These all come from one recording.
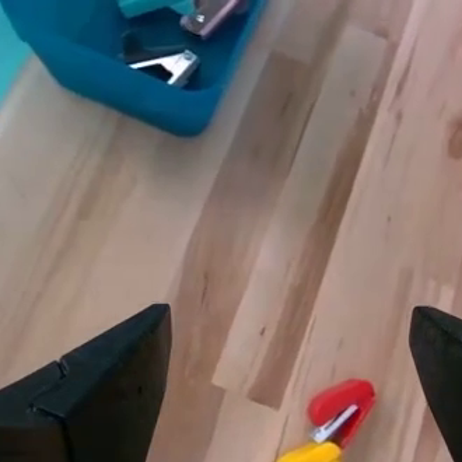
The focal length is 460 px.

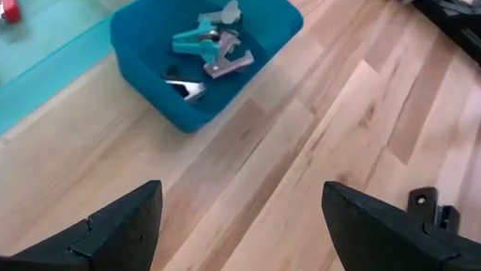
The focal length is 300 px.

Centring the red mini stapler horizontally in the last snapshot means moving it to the right.
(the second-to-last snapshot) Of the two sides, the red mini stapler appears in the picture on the right.
